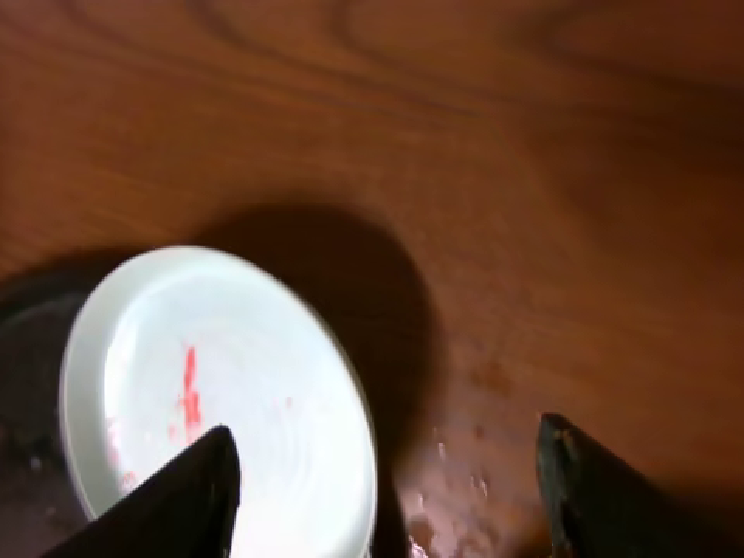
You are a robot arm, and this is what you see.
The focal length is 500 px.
Is the plate at <200, 351> on the gripper's right or left side?
left

With 20 cm more along my pointing direction, would I still be short of the plate at <200, 351>?
nope

